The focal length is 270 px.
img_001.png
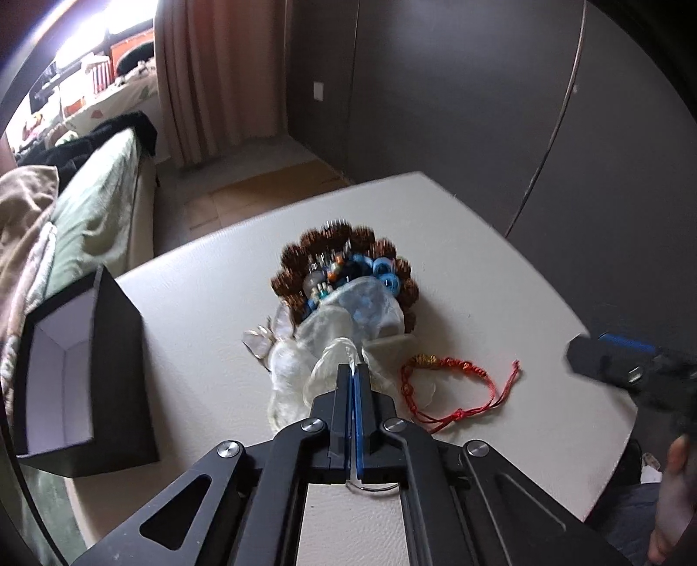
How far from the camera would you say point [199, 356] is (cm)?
Somewhere near 15.3cm.
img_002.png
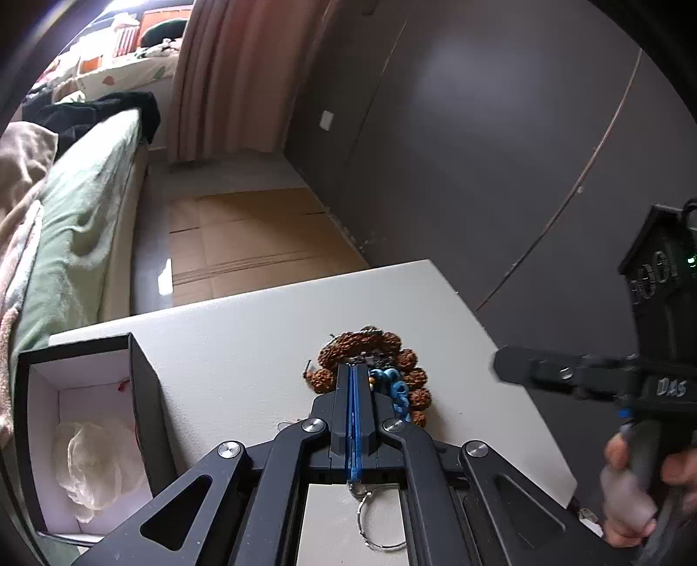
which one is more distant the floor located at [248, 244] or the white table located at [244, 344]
My answer is the floor.
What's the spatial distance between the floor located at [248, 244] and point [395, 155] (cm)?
It's about 59.4cm.
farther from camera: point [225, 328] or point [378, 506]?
That would be point [225, 328].
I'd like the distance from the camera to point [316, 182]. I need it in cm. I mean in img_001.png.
About 108.1cm.
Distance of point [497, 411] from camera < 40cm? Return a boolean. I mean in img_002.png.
true
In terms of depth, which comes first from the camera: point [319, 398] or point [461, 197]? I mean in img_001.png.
Point [319, 398] is closer.
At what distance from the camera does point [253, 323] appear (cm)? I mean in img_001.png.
That's 17.0cm.
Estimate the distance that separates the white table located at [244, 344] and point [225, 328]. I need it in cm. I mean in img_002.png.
Around 2.2cm, point to point.
